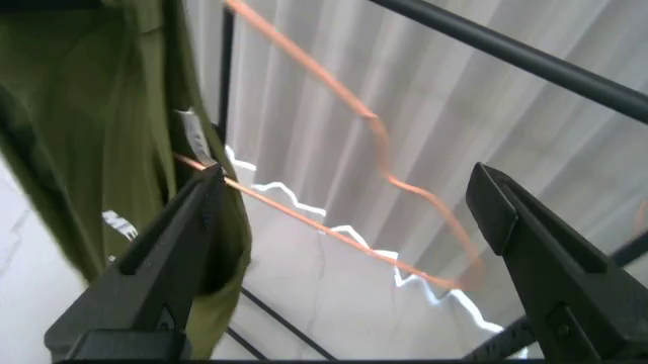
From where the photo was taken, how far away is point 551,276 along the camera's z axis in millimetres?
122

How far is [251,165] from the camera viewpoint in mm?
1691

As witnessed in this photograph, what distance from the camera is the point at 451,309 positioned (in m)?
1.404

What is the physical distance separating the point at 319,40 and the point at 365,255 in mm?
917

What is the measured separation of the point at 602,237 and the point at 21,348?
1772mm

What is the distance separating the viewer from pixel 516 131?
3.165 ft

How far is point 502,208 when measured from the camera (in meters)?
0.157

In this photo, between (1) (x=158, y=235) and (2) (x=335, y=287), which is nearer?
(1) (x=158, y=235)

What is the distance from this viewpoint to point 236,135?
64.87 inches

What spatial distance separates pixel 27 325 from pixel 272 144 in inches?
41.60

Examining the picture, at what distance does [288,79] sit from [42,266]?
3.694ft

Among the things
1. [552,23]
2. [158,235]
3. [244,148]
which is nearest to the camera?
[158,235]

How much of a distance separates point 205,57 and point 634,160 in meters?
1.555

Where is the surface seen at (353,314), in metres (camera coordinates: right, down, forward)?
(0.119, 0.517, 1.266)

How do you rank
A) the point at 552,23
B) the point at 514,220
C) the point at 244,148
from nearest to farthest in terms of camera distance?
1. the point at 514,220
2. the point at 552,23
3. the point at 244,148

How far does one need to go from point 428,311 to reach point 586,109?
930mm

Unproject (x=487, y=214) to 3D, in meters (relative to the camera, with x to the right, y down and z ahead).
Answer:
(0.086, 0.017, 0.171)

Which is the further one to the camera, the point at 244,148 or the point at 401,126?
the point at 244,148

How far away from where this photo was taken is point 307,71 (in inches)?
49.57

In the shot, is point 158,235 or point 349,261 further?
point 349,261

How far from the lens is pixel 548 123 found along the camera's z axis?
911 mm

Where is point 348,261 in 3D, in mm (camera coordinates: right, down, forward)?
(113, 352, 1449)

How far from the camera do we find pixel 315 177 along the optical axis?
1.514 meters
